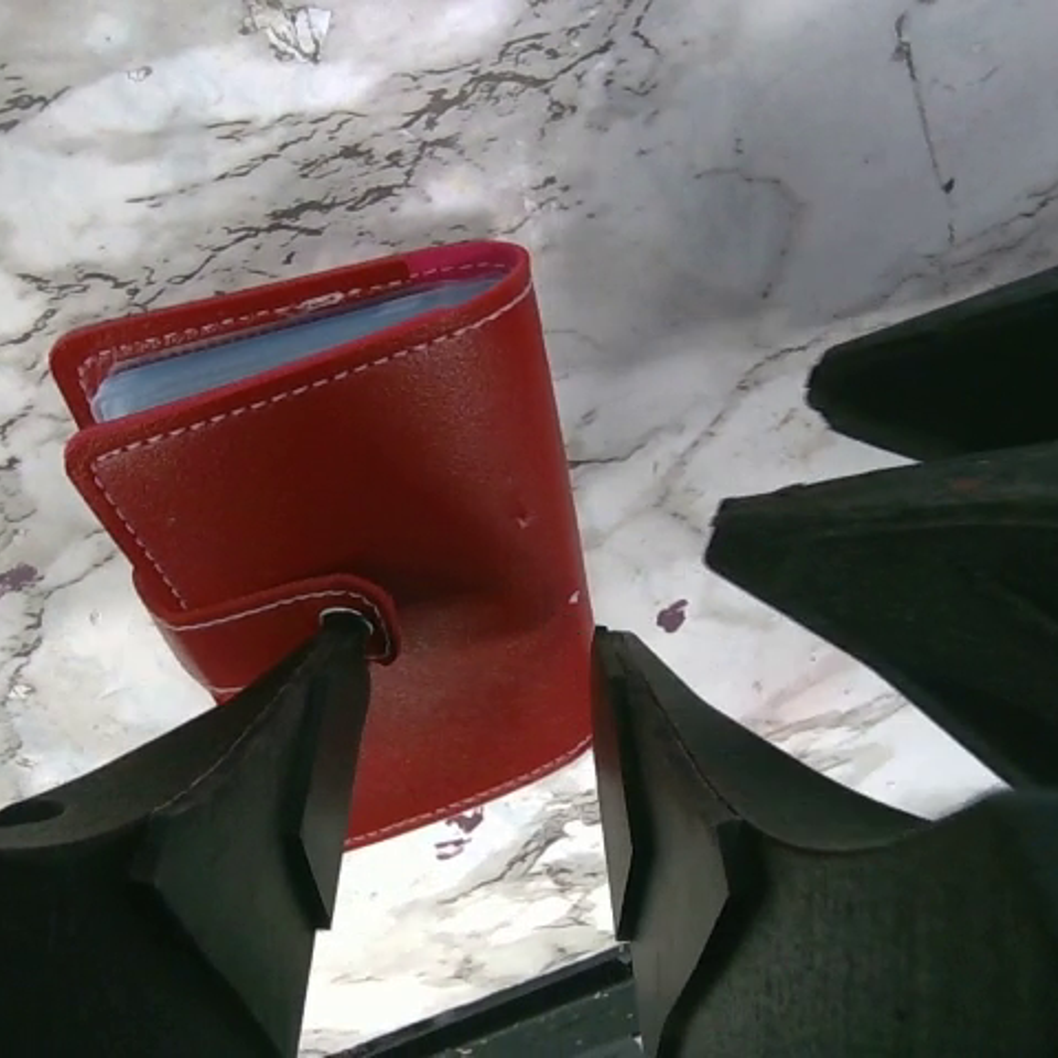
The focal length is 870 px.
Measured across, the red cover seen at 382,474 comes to 7.2 cm.
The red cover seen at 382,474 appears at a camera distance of 13.2 cm.
